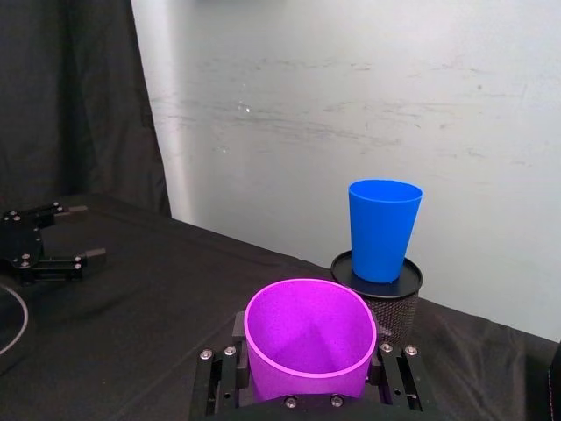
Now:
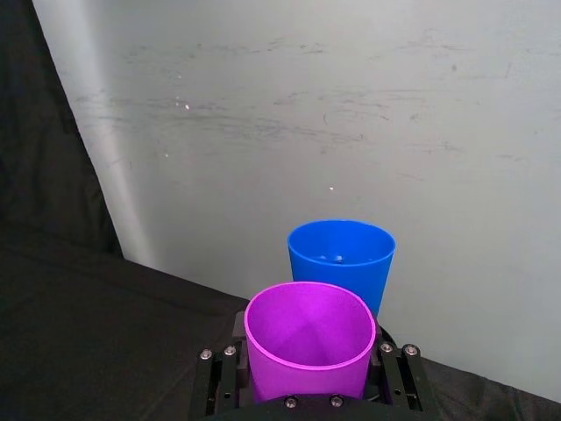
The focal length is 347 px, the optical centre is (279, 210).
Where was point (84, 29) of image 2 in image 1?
[167, 42]
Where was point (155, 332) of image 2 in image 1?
[228, 273]
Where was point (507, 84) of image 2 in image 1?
[523, 102]
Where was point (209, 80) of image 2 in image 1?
[269, 88]
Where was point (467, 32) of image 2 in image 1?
[492, 59]
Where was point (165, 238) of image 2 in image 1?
[212, 225]
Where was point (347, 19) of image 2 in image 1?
[392, 44]
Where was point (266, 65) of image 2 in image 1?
[320, 78]
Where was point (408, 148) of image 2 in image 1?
[436, 153]
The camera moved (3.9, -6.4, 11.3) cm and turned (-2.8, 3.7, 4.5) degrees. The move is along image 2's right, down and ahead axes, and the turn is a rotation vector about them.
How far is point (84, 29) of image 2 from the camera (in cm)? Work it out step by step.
In image 1: (167, 42)
Lens distortion: small
Corrected for the turn = (167, 42) rotated by (2.8, -3.7, -4.5) degrees = (124, 27)
Parallax in x = 124 - 84 = 40 px
Pixels from centre = 124 - 279 = -155 px
Depth = (focal length * move right - pixels from centre * move ahead) / parallax = (347 * 3.9 - (-155) * 11.3) / 40 = (1353.3 - (-1751.5)) / 40 = 3104.8 / 40 = 77.6 cm
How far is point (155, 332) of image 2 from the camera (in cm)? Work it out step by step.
In image 1: (228, 273)
Lens distortion: small
Corrected for the turn = (228, 273) rotated by (2.8, -3.7, -4.5) degrees = (210, 261)
Parallax in y = 261 - 332 = -71 px
Pixels from centre = 261 - 210 = 51 px
Depth = (focal length * move down - pixels from centre * move ahead) / parallax = (347 * (-6.4) - 51 * 11.3) / (-71) = (-2220.8 - 576.3) / (-71) = -2797.1 / (-71) = 39.4 cm
